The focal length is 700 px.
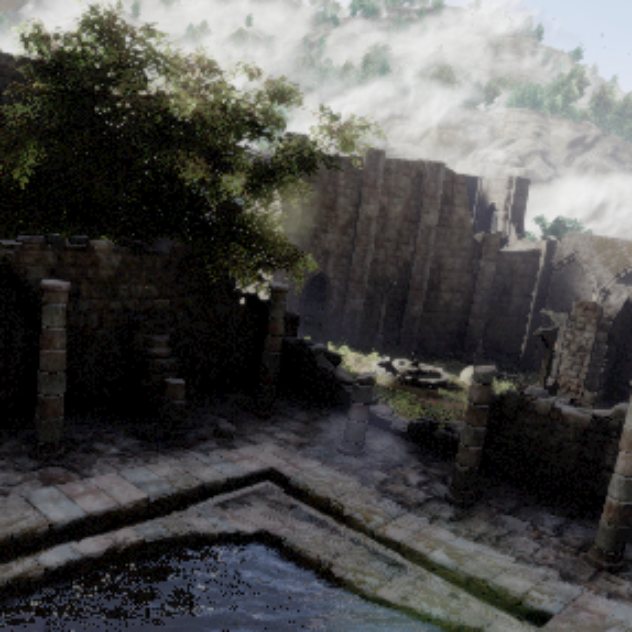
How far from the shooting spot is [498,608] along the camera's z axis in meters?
12.7

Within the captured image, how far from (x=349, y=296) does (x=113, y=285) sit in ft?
86.2

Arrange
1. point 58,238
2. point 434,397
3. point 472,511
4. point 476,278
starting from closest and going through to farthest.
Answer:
point 472,511 < point 58,238 < point 434,397 < point 476,278

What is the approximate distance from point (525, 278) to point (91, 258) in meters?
36.7

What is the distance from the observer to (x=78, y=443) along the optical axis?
1701 cm

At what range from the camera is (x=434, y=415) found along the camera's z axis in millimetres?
30364

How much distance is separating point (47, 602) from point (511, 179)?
47659 mm

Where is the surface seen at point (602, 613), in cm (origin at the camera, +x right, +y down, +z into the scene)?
(494, 513, 1216)

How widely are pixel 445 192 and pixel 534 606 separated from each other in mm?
36116

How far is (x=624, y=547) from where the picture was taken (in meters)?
14.4

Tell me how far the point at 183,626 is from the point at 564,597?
21.8ft

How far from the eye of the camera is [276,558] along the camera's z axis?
1373 centimetres

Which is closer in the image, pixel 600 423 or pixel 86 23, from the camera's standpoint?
pixel 600 423

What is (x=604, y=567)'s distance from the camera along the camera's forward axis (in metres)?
14.3

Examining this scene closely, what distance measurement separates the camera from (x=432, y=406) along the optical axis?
3183 cm

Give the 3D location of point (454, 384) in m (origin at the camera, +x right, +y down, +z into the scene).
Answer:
(7.44, 3.67, 37.64)

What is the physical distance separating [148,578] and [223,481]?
339 centimetres

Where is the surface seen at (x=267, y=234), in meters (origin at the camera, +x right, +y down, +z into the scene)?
(-1.87, -3.16, 27.49)

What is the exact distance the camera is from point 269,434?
19.7 m

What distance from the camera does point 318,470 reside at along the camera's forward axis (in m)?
16.7

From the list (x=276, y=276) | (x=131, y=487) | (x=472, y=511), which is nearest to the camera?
(x=131, y=487)

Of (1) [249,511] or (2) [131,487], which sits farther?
(1) [249,511]

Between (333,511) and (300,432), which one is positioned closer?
(333,511)
